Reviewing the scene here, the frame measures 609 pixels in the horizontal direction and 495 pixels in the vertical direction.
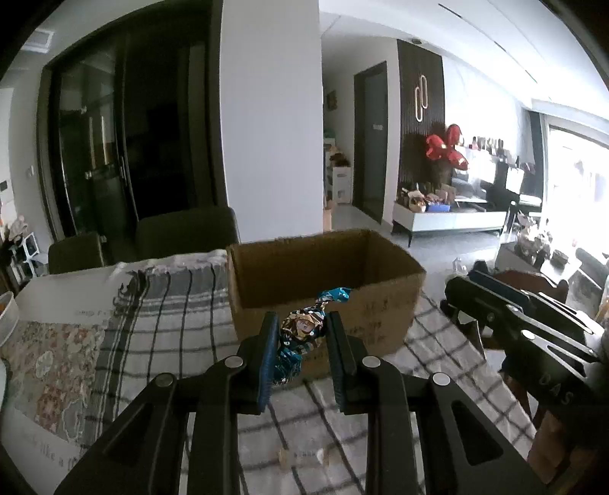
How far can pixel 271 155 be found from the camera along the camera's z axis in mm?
1234

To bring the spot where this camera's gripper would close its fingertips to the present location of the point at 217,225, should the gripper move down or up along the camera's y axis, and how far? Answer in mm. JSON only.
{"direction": "up", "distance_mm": 138}

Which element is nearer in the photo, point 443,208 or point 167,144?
point 167,144

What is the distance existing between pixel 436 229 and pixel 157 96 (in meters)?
2.71

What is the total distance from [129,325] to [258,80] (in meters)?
1.29

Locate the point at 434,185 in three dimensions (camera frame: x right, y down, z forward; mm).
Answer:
(1495, -831, 2265)

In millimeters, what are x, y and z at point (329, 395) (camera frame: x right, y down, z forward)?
(36, 178, 268)

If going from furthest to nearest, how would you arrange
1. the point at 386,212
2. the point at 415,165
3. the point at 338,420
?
the point at 386,212 → the point at 415,165 → the point at 338,420

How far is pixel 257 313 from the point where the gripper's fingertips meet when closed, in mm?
89

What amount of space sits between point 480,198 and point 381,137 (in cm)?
167.3

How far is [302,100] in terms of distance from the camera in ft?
3.65

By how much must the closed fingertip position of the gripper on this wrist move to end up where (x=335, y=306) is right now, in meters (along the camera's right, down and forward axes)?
(0.033, 0.012, 0.099)

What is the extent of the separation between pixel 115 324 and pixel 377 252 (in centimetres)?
53.2

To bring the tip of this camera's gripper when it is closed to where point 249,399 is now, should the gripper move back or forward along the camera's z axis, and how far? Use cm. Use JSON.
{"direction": "back", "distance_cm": 6.4}

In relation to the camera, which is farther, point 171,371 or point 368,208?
point 368,208

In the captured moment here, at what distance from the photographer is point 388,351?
1.028 feet

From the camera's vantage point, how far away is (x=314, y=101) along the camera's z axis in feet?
3.71

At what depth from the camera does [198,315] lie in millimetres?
407

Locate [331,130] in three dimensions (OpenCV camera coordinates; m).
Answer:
(0.520, -2.304, 3.724)

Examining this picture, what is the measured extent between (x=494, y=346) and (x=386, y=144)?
2.59 metres

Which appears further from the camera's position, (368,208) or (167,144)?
(368,208)

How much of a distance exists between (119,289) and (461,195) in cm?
330.8

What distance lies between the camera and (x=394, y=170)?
229.2cm

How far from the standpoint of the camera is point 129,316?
0.39 metres

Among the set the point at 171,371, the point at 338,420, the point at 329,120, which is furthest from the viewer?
the point at 329,120

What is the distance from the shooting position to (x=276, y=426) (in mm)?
230

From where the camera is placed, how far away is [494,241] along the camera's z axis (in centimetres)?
237.3
